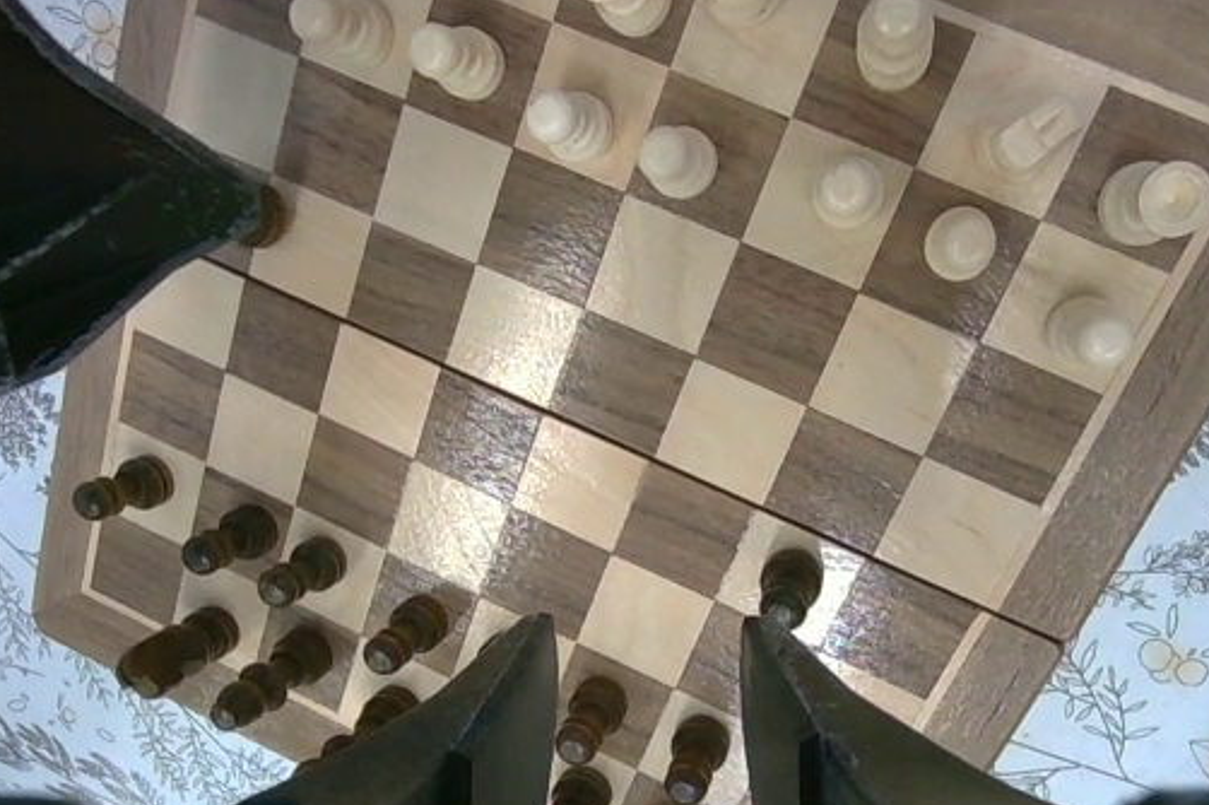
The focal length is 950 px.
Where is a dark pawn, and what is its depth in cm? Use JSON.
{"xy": [143, 480], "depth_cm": 27.4}
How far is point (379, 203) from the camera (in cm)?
24.3
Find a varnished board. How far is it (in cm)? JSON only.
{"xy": [458, 492], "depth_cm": 26.2}
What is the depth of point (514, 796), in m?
0.110
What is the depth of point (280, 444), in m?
0.270
